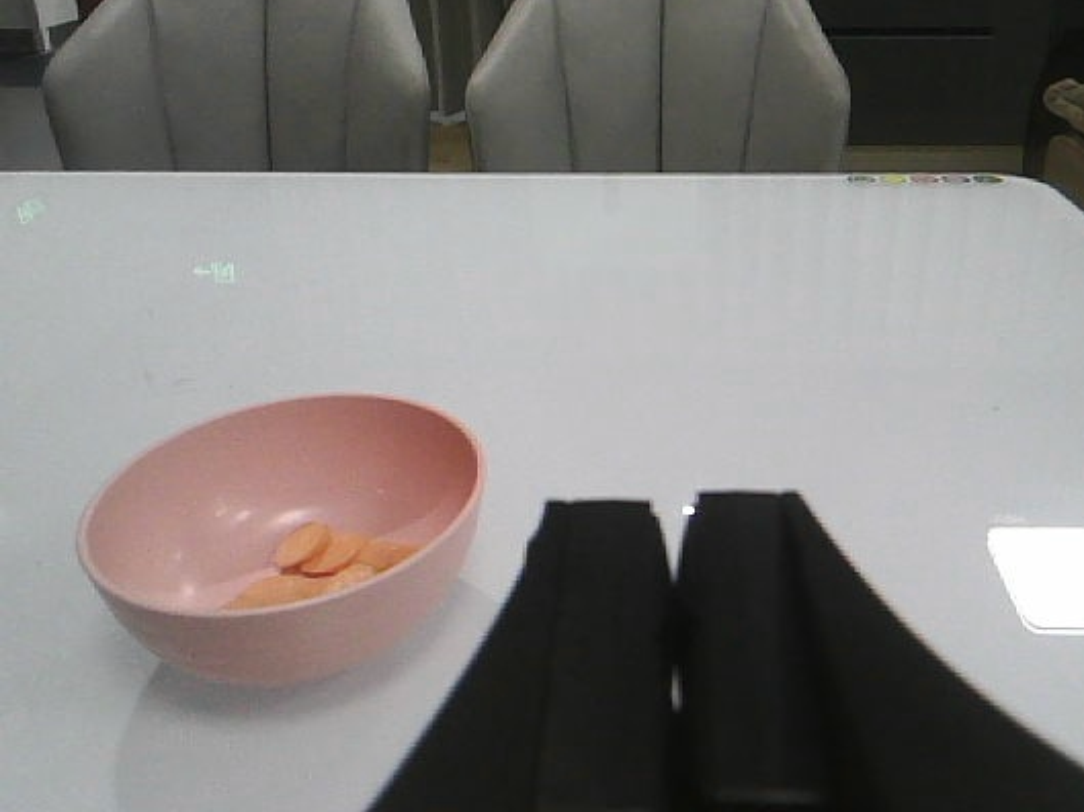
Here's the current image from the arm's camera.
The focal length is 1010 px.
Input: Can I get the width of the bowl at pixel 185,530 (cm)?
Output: My estimate is 12.6cm.
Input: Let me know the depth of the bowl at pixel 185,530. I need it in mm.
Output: Approximately 384mm.
